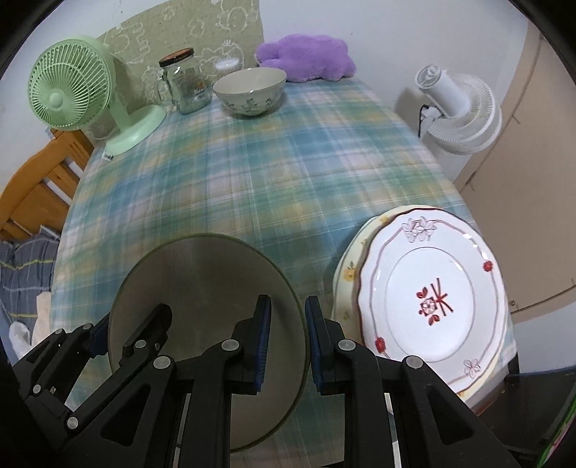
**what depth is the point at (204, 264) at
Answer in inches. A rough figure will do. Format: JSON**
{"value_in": 5}

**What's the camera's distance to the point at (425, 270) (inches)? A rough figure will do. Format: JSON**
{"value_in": 7}

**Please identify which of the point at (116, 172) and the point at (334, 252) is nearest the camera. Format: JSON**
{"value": "point at (334, 252)"}

